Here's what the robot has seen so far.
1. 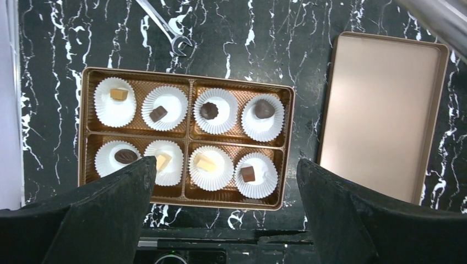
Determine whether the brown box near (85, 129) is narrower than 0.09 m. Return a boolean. false
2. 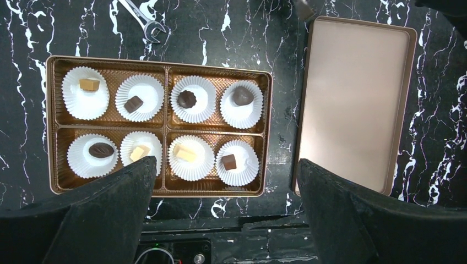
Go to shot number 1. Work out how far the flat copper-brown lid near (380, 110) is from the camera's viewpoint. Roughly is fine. 0.43 m
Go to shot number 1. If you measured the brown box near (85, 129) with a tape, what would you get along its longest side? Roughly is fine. 0.32 m
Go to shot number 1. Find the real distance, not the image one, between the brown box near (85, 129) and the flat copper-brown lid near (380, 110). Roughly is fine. 0.50 m
